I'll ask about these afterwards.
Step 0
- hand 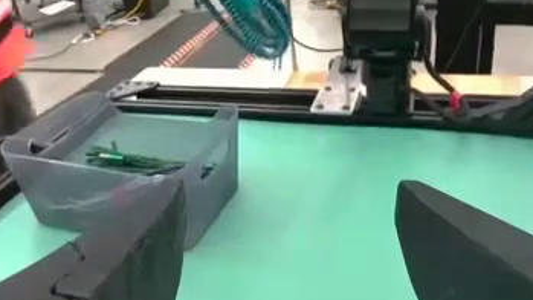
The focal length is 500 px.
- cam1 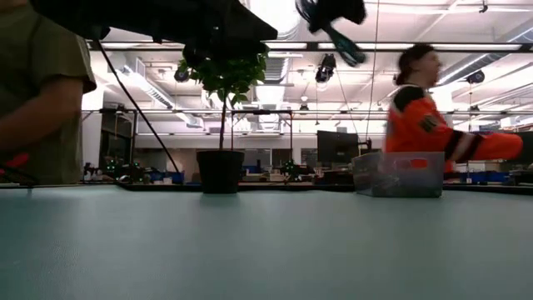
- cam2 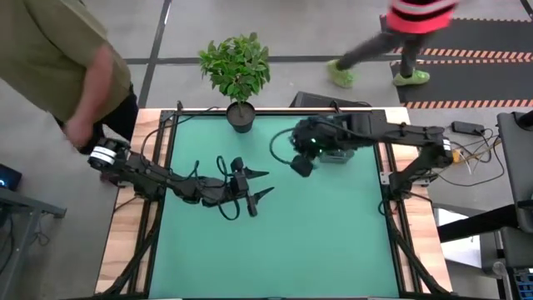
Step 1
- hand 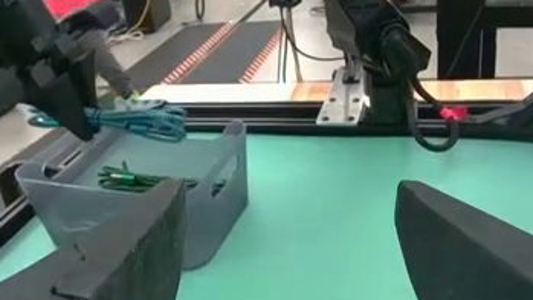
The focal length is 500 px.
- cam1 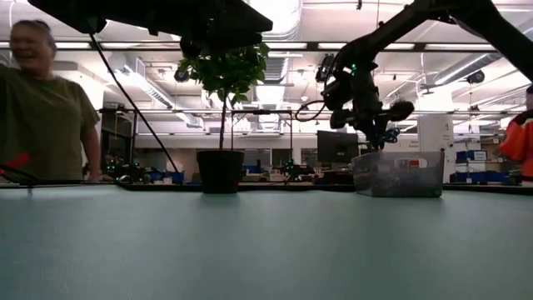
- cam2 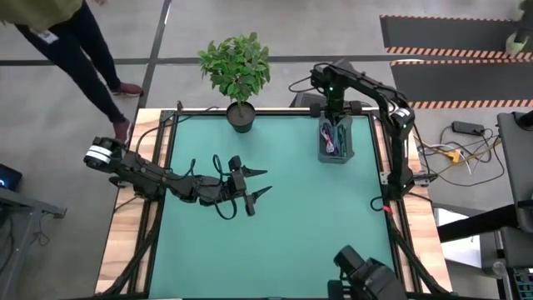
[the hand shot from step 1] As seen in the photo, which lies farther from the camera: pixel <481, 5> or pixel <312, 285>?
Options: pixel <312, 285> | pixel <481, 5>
pixel <481, 5>
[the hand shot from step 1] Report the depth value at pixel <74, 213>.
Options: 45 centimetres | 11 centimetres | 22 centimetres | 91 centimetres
45 centimetres
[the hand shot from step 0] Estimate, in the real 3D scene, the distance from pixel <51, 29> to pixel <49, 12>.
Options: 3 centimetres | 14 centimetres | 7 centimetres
14 centimetres
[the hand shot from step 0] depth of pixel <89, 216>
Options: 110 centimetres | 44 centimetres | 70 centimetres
44 centimetres
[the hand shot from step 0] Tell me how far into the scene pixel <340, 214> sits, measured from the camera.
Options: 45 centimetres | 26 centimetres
45 centimetres
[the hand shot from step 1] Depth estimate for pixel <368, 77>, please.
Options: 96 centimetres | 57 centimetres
57 centimetres
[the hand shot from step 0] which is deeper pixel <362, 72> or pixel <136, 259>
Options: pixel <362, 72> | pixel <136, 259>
pixel <362, 72>
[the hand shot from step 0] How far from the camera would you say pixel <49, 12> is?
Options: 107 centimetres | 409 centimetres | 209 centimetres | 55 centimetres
409 centimetres
